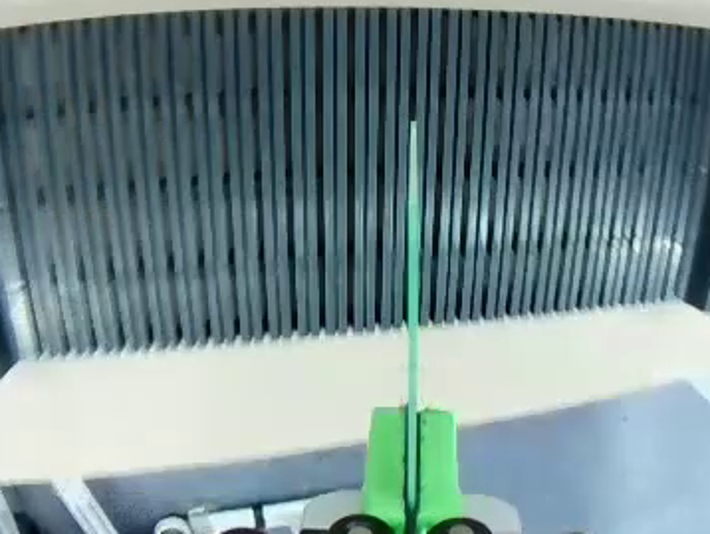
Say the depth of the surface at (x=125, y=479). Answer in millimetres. 1490 mm
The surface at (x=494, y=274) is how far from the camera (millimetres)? 402 mm
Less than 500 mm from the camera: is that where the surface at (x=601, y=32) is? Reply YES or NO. YES
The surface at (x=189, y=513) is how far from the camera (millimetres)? 1554 mm
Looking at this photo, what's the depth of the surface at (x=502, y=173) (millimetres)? 377 mm
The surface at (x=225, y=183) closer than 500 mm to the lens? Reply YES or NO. YES
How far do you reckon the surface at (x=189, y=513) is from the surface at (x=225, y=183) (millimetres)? 1386 mm
